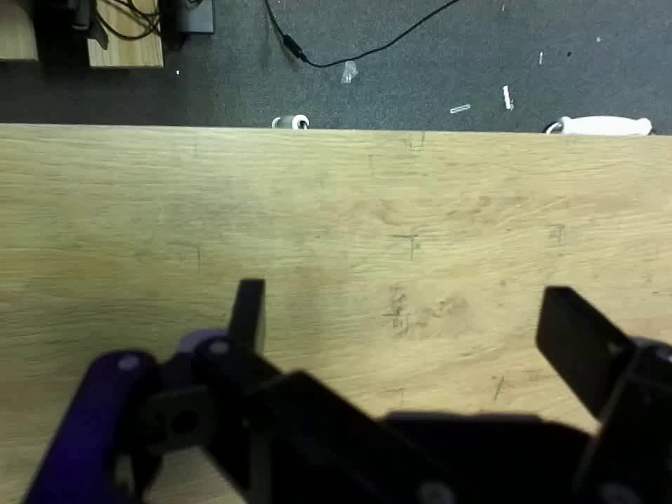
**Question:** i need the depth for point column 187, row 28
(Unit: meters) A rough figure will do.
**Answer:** 1.09 meters

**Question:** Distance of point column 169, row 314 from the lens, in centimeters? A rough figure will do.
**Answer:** 32 centimeters

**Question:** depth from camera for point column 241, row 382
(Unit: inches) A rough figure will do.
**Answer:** 4 inches

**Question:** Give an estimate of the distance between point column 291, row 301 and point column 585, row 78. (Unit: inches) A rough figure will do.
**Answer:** 57 inches

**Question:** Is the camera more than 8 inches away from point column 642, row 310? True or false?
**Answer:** true

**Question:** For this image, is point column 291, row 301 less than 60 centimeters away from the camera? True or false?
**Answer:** true

